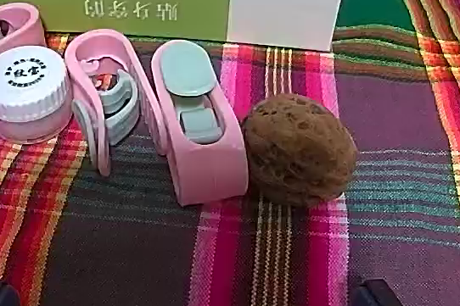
If the items were numbered upward starting from the bottom of the picture, which of the white-lidded pink jar or the brown walnut gets the smaller number?
A. the brown walnut B. the white-lidded pink jar
Answer: A
Which way, right or left in the image, would the brown walnut be shoved if the white-lidded pink jar were pushed straight into it?
A. left B. right
Answer: B
Counting the white-lidded pink jar and the brown walnut, how many lie further left in the image than the brown walnut: none or one?
A. one B. none
Answer: A
